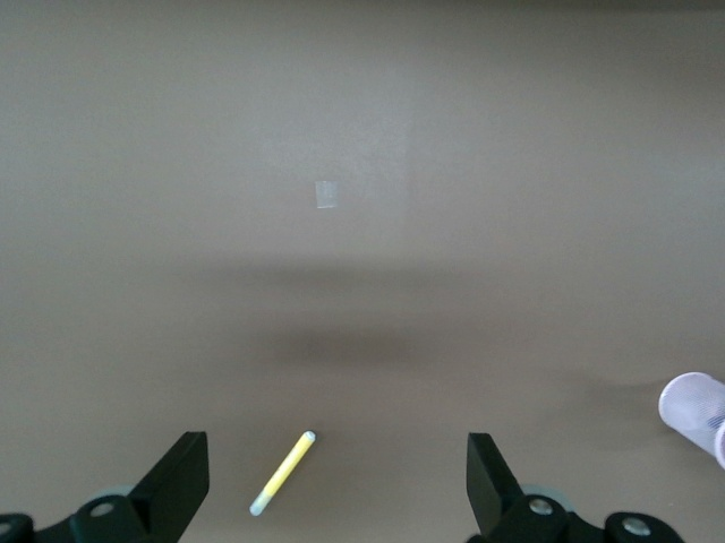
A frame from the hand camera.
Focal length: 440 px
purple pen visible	No.
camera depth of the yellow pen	55 centimeters.
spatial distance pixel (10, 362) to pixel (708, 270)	86 centimeters.
